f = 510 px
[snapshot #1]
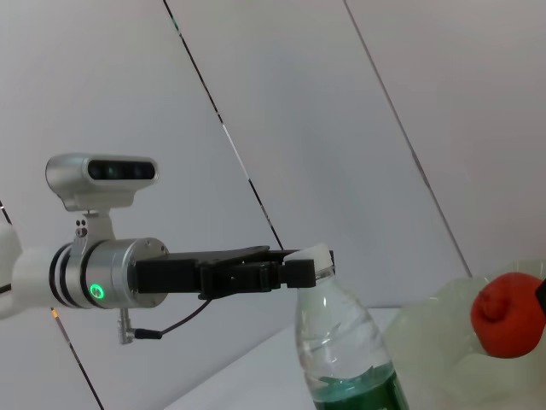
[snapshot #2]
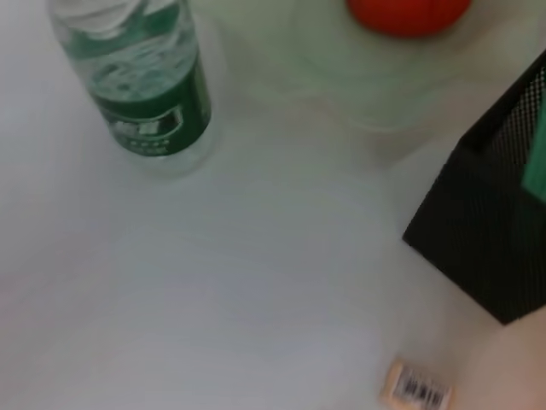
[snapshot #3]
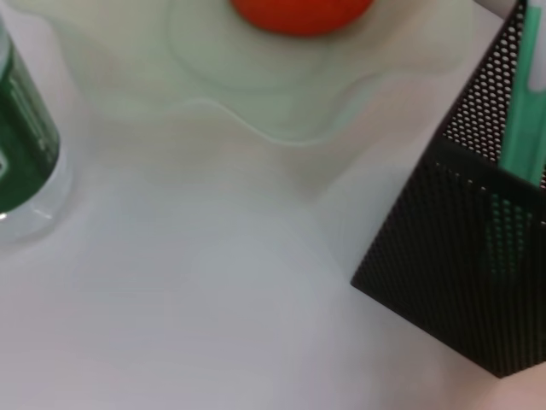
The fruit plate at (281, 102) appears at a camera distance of 26.0 centimeters.
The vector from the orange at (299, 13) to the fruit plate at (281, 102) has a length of 4.3 centimeters.
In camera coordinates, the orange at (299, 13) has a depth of 25.4 centimeters.
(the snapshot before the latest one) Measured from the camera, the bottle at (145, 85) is 23.5 centimeters away.
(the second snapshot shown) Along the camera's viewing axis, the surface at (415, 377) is 26.0 centimeters out.
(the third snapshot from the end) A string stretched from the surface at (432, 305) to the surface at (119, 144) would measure 60.6 centimeters.
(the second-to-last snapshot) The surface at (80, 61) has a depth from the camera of 22.5 centimeters.
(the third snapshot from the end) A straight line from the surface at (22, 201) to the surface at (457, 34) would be 69.0 centimeters long.
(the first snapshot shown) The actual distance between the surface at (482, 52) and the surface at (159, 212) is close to 59.9 centimeters.
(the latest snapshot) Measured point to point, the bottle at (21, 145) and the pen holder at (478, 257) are 15.2 centimeters apart.
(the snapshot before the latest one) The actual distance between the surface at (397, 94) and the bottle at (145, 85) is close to 16.9 centimeters.
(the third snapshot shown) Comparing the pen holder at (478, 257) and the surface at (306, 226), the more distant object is the surface at (306, 226).
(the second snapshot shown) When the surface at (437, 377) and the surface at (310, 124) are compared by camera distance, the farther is the surface at (310, 124).
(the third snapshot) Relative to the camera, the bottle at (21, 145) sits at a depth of 17.6 centimeters.
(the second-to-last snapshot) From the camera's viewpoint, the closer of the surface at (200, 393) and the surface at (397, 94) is the surface at (200, 393).
